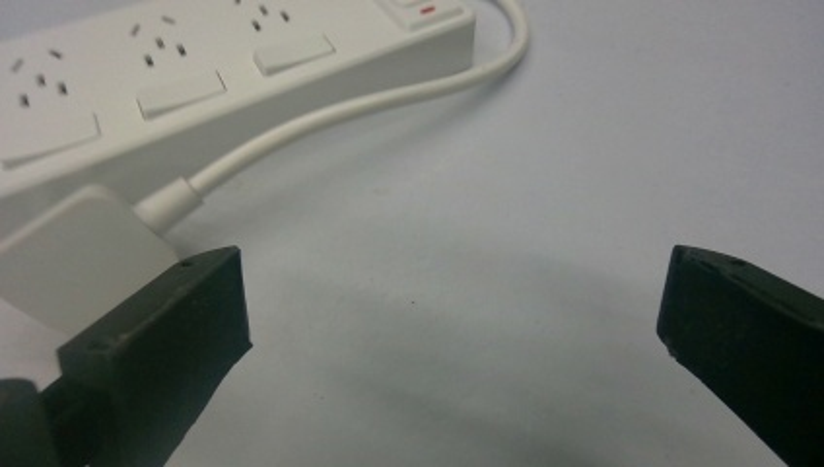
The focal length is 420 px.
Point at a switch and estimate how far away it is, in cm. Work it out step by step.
Location: (164, 98)
Endpoints: (141, 106), (220, 79)
Apparent size = sqrt((220 - 141)^2 + (106 - 79)^2) = 83 px
True size ≈ 2.8 cm
Depth = focal length * true size / apparent size = 420 * 2.8 / 83 = 14.2 cm
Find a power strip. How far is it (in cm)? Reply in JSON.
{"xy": [140, 88], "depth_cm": 15.5}
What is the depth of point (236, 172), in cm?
13.7
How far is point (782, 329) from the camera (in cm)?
6.5
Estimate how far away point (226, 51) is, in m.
0.166
